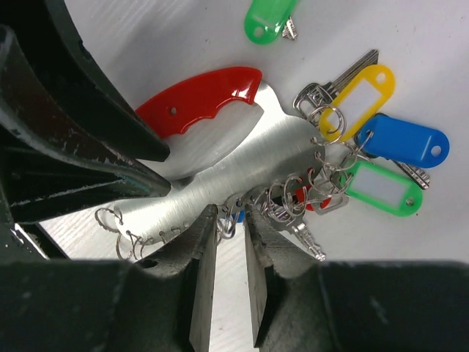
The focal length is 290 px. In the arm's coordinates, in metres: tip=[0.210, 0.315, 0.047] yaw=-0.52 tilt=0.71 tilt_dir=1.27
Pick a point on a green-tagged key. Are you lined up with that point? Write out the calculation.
Green-tagged key: at (391, 192)
Spot straight below the gripper: (242, 191)
Gap right in the image ≈ 0.090 m
Gap up in the image ≈ 0.004 m
Image right, in the arm's axes = (cos(yaw), sin(yaw)) = (cos(-0.52), sin(-0.52)) = (0.868, -0.497)
Image up, in the arm's axes = (-sin(yaw), cos(yaw)) = (0.497, 0.868)
Move = gap right · image right + gap up · image up = 0.090 · (0.868, -0.497) + 0.004 · (0.497, 0.868) = (0.080, -0.041) m
Goal = tip + move = (0.210, 0.315) + (0.080, -0.041) = (0.290, 0.274) m
Distance to move = √(0.080² + (-0.041)²) = 0.090 m
Lined up (within 0.02 m)? 0.090 ≥ 0.02, so no
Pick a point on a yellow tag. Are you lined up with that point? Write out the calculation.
Yellow tag: at (370, 89)
Spot straight below the gripper: (242, 191)
Gap right in the image ≈ 0.073 m
Gap up in the image ≈ 0.062 m
Image right, in the arm's axes = (cos(yaw), sin(yaw)) = (cos(-0.52), sin(-0.52)) = (0.868, -0.497)
Image up, in the arm's axes = (-sin(yaw), cos(yaw)) = (0.497, 0.868)
Move = gap right · image right + gap up · image up = 0.073 · (0.868, -0.497) + 0.062 · (0.497, 0.868) = (0.094, 0.018) m
Goal = tip + move = (0.210, 0.315) + (0.094, 0.018) = (0.304, 0.333) m
Distance to move = √(0.094² + 0.018²) = 0.096 m
Lined up (within 0.02 m)? 0.096 ≥ 0.02, so no
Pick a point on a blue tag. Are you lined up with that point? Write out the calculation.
Blue tag: at (414, 144)
Spot straight below the gripper: (242, 191)
Gap right in the image ≈ 0.098 m
Gap up in the image ≈ 0.033 m
Image right, in the arm's axes = (cos(yaw), sin(yaw)) = (cos(-0.52), sin(-0.52)) = (0.868, -0.497)
Image up, in the arm's axes = (-sin(yaw), cos(yaw)) = (0.497, 0.868)
Move = gap right · image right + gap up · image up = 0.098 · (0.868, -0.497) + 0.033 · (0.497, 0.868) = (0.101, -0.020) m
Goal = tip + move = (0.210, 0.315) + (0.101, -0.020) = (0.311, 0.295) m
Distance to move = √(0.101² + (-0.020)²) = 0.103 m
Lined up (within 0.02 m)? 0.103 ≥ 0.02, so no
